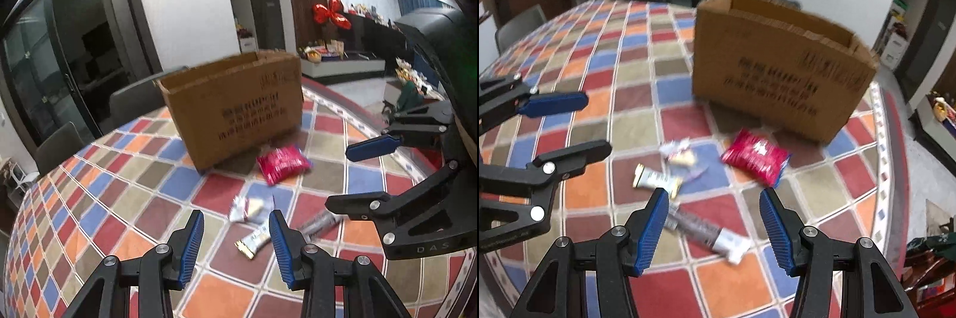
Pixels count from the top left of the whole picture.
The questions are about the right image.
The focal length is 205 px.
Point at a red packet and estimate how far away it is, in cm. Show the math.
Pixel: (754, 157)
Opposite edges: (731, 143), (783, 172)
Size in the image = √((783 - 731)² + (172 - 143)²) = 60 px
Physical size ≈ 7.6 cm
Distance from the camera = focal length · physical size / size in the image = 205 · 7.6 / 60 = 26.0 cm
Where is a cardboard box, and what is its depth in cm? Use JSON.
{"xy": [777, 67], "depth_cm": 22.2}
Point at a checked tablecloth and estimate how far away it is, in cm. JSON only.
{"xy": [605, 94], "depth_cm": 32.1}
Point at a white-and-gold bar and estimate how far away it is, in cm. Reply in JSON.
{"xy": [655, 181], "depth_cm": 22.5}
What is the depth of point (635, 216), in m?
0.085
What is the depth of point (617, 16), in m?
0.569
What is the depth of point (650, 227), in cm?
8.1
